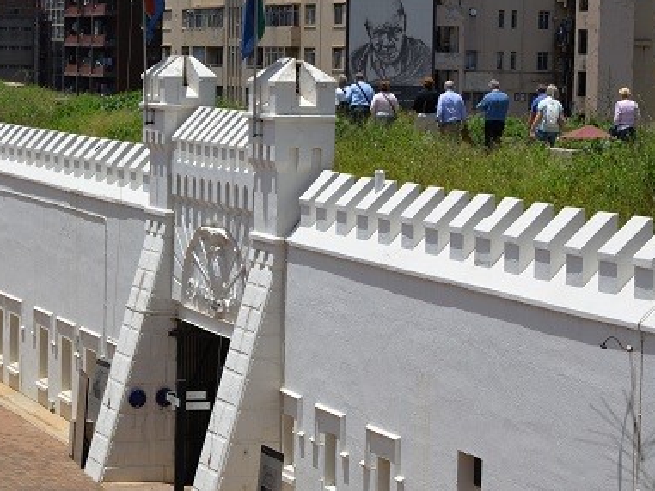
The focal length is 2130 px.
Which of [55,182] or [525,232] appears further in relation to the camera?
[55,182]

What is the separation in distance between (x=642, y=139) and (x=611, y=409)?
19.8 feet

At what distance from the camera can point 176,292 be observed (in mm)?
30606

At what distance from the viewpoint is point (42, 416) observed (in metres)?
35.7

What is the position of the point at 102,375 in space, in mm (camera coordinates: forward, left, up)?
(32123, 3405, -1963)

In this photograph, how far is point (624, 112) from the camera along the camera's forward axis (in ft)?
88.3

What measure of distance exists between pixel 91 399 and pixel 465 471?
437 inches

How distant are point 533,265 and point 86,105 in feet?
87.6

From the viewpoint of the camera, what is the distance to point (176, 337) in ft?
102

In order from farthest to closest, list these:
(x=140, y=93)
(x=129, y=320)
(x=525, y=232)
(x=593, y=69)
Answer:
(x=593, y=69) > (x=140, y=93) > (x=129, y=320) > (x=525, y=232)

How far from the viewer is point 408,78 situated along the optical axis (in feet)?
250

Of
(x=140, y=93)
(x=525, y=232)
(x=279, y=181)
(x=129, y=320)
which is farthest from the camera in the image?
(x=140, y=93)

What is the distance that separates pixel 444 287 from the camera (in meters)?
22.5

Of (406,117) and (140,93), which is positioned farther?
(140,93)

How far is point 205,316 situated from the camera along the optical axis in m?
29.6

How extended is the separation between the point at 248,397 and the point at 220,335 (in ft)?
8.39

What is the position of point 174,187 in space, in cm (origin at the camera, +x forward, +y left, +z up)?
(3064, 220, 83)

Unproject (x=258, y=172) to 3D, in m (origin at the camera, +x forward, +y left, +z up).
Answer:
(27.37, 0.88, 0.94)

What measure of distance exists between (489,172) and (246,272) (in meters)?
4.61

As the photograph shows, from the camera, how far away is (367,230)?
24.6 meters

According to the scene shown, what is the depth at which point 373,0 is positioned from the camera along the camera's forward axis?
255ft

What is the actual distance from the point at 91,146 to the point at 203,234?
20.9 ft

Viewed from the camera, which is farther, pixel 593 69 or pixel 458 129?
pixel 593 69
